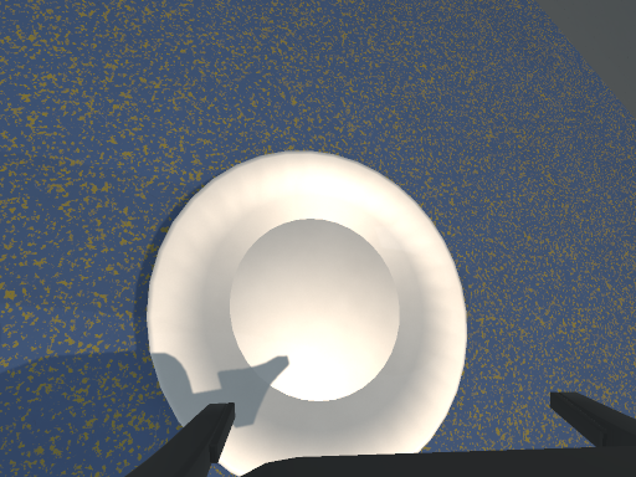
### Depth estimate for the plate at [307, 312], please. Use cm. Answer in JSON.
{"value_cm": 26.1}

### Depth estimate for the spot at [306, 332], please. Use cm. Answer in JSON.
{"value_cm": 25.6}

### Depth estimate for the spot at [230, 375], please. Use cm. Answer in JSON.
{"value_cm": 22.7}

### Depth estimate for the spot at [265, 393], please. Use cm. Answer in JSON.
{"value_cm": 23.3}

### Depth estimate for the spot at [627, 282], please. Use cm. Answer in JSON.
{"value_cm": 40.3}

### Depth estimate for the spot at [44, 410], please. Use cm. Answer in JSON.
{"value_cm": 19.7}

